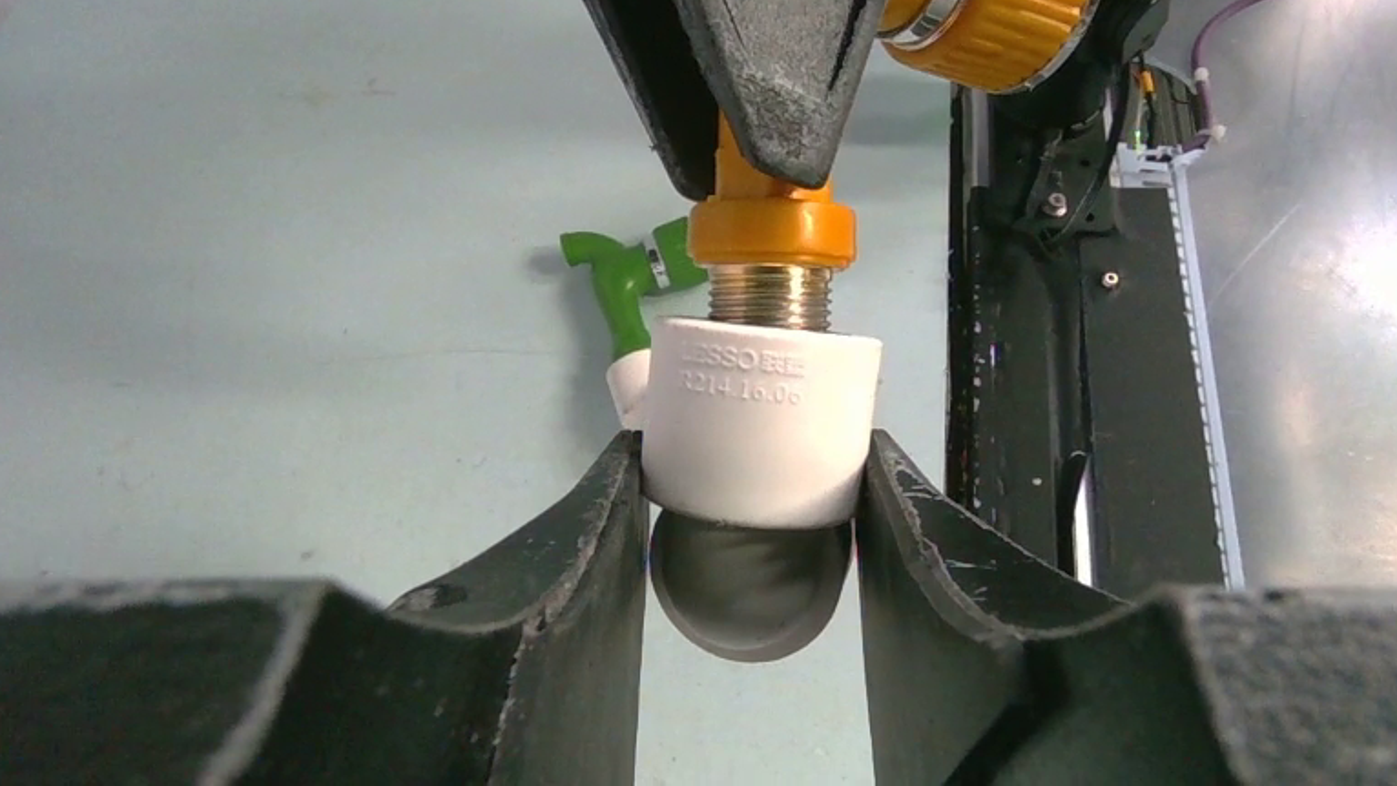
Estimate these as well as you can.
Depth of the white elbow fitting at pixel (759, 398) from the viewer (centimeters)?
About 11 cm.
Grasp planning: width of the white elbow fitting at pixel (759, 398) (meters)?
It's about 0.04 m across.
